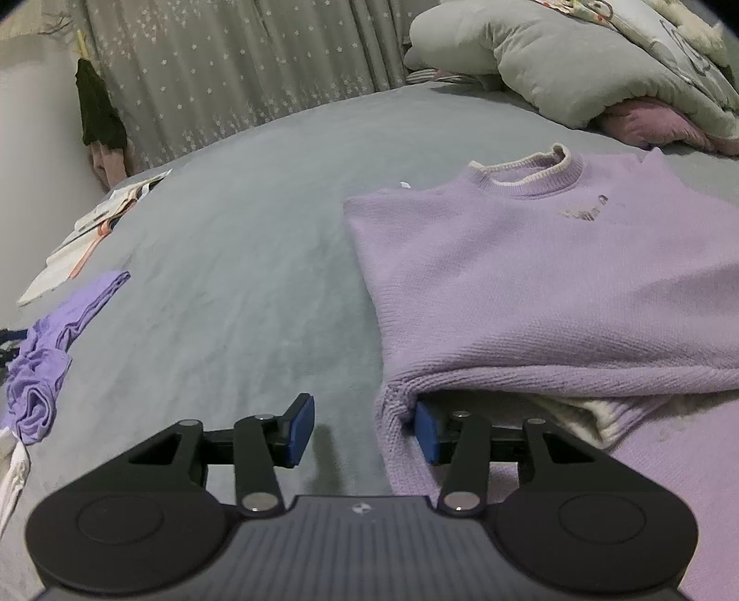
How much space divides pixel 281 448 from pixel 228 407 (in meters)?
0.12

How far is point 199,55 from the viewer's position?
1525 millimetres

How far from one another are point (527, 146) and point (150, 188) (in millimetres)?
1068

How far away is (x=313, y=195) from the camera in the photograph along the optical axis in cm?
41.6

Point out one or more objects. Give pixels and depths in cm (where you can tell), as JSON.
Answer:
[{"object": "lilac knit sweater", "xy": [530, 277], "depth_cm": 17.5}, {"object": "small purple garment", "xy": [50, 343]}, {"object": "curtain", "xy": [239, 70], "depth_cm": 167.1}]

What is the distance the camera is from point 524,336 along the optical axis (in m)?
0.14

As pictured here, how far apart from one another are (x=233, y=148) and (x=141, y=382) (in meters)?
0.91

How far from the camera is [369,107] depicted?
0.85 metres

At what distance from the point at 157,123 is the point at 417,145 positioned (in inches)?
87.89

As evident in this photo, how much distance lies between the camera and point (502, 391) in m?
0.13

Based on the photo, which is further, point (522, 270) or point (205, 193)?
point (205, 193)

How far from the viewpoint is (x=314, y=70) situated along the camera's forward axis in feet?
5.82

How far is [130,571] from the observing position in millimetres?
36

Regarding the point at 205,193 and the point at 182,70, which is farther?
the point at 182,70

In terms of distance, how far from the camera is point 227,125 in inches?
75.17

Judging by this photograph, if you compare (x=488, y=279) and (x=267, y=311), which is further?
(x=267, y=311)

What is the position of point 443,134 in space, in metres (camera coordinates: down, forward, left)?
(-0.315, 0.513, -0.137)

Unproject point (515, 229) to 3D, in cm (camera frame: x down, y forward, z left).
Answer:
(-6.3, 21.6, -10.5)
